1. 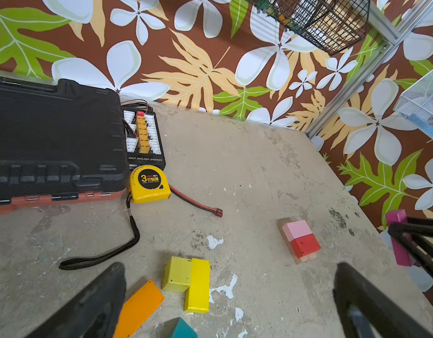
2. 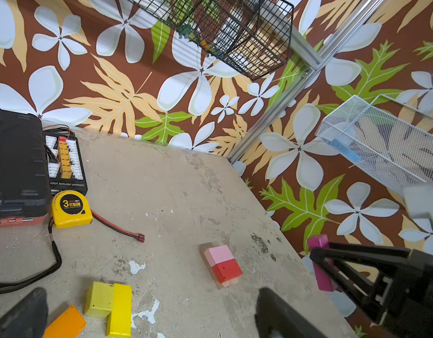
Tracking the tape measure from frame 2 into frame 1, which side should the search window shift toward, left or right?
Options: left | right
right
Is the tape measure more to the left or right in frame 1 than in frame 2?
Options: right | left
right
